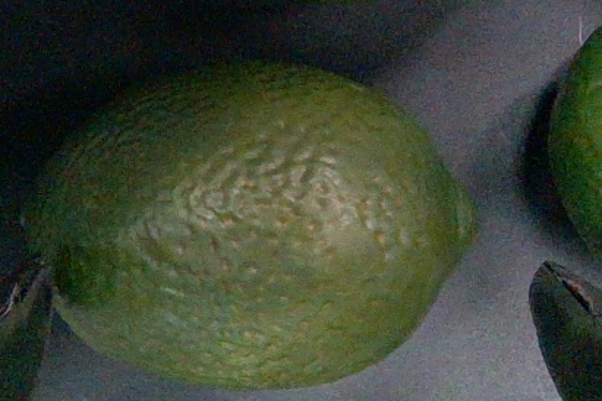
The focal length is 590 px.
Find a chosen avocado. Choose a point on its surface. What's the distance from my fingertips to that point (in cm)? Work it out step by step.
Where the fingertips would meet: pixel (289, 279), depth ≈ 10.0 cm
Chosen avocado: pixel (251, 221), depth ≈ 9.2 cm
Ahead = object depth - fingertip depth = 9.2 - 10.0 = -0.8 cm
Right of the fingertips ≈ -0.7 cm
Down from the fingertips ≈ -1.1 cm
Total distance = √(ahead² + right² + down²) = √((-0.8)² + (-0.7)² + (-1.1)²) = 1.5 cm
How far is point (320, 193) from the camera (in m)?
0.093
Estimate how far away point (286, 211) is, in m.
0.092
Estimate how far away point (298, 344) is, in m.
0.097
